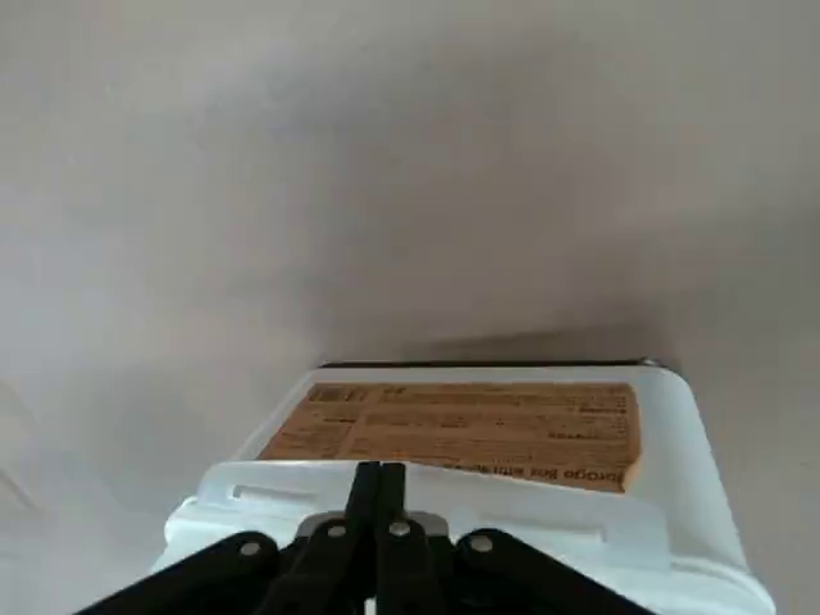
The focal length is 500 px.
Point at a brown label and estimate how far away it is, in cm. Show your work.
Position in the image: (561, 434)
Endpoints: (273, 437), (638, 437)
Size in the image = 638 - 273 = 365 px
Physical size ≈ 15.1 cm
Distance = focal length × physical size / size in the image = 500 × 15.1 / 365 = 20.7 cm
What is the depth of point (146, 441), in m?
0.40
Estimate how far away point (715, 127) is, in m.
0.17
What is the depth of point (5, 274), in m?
0.34
